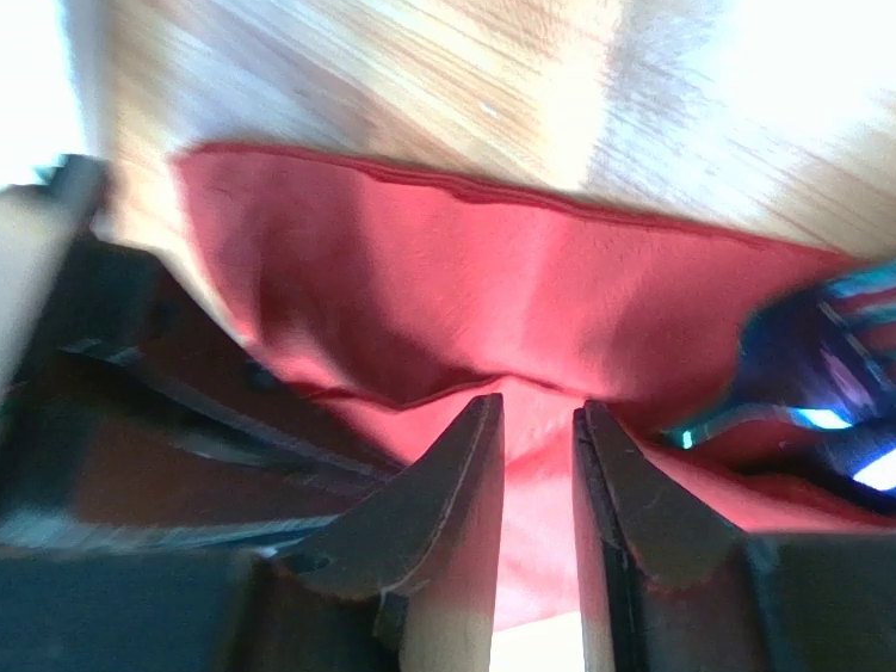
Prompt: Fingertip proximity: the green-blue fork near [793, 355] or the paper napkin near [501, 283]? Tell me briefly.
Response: The paper napkin is nearer.

